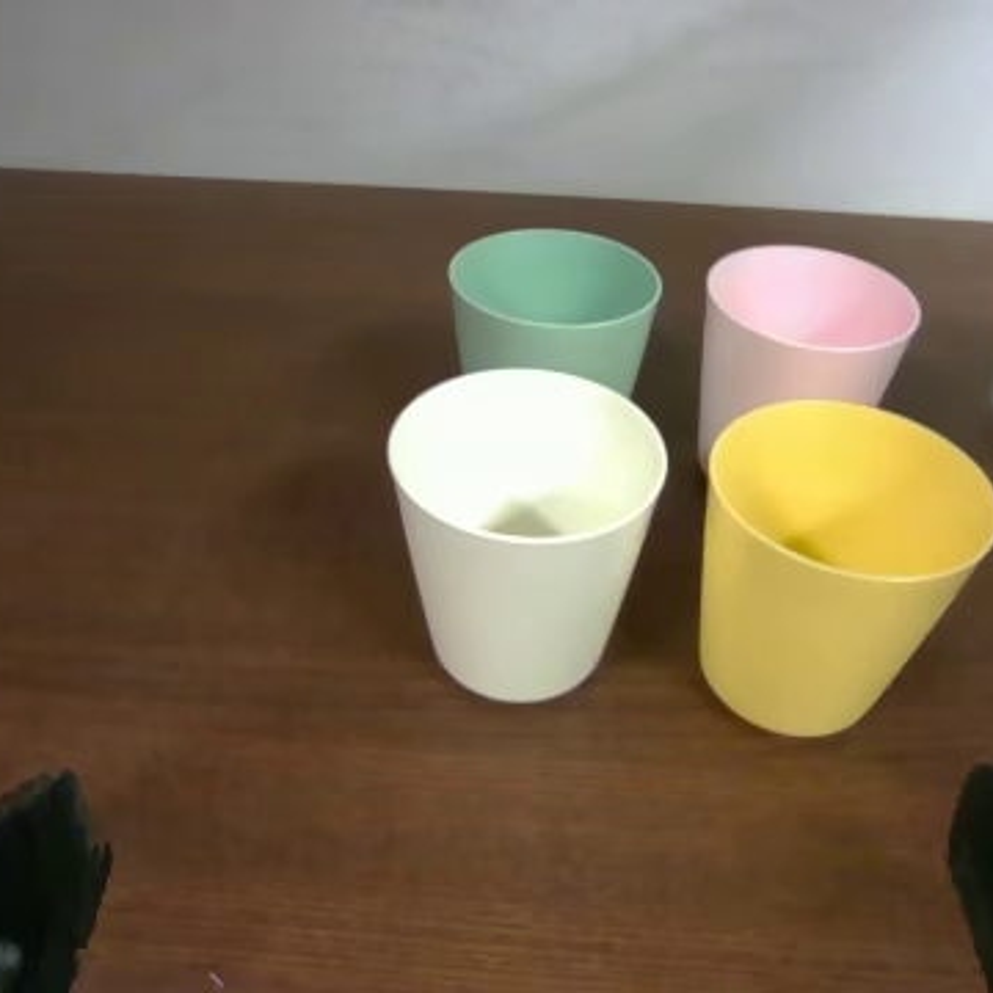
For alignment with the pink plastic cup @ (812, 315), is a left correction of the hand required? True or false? false
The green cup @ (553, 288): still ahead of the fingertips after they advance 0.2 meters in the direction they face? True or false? true
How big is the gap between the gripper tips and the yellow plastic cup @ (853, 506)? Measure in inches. 8.6 inches
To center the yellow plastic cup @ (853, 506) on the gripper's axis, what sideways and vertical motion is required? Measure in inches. right by 4.0 inches, down by 2.2 inches
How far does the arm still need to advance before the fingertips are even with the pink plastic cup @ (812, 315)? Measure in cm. 28.6 centimeters
